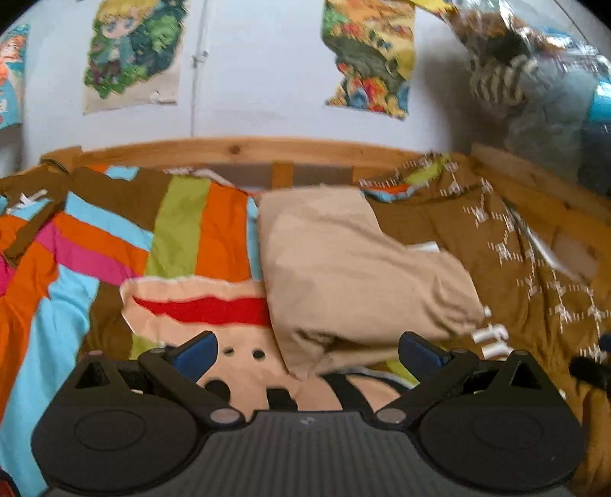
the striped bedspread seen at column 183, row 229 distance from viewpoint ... 42.3 cm.
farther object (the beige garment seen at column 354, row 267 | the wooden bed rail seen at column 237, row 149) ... The wooden bed rail.
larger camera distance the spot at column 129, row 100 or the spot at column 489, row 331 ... The spot at column 129, row 100.
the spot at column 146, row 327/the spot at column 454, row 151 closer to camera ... The spot at column 146, row 327.
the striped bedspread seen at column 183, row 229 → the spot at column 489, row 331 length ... 49.8 cm.
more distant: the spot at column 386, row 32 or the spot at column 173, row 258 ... The spot at column 386, row 32.
